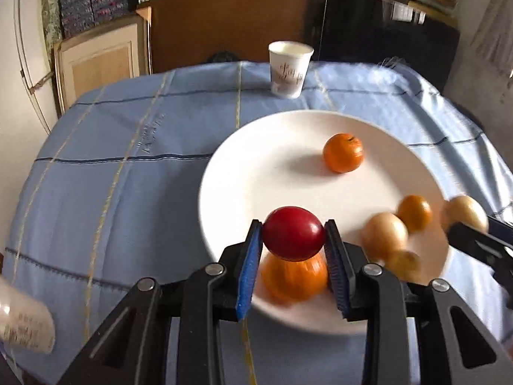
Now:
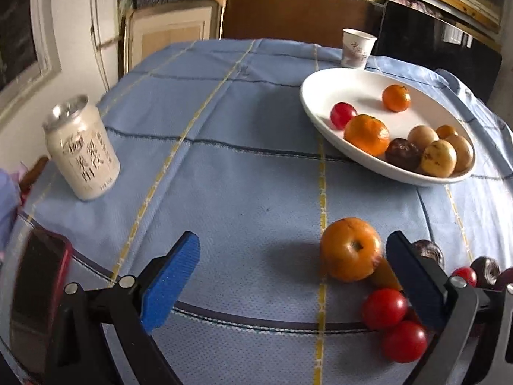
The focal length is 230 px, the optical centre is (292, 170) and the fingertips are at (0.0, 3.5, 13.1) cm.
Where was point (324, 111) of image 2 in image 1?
[246, 200]
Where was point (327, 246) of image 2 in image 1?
out of view
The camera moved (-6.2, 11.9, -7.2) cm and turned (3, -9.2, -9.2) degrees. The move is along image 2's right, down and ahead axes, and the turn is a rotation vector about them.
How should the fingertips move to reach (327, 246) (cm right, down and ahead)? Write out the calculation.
Match in image 1: out of view, so can't triangulate
Depth by eye ≈ 14.2 cm
Right of the camera ≈ 2.3 cm
Down from the camera ≈ 4.9 cm
Offset = (right, down, depth) − fingertips = (2.3, 4.9, 14.2) − (0.0, 3.5, 13.1) = (2.3, 1.4, 1.1) cm
Between the fingers? maybe
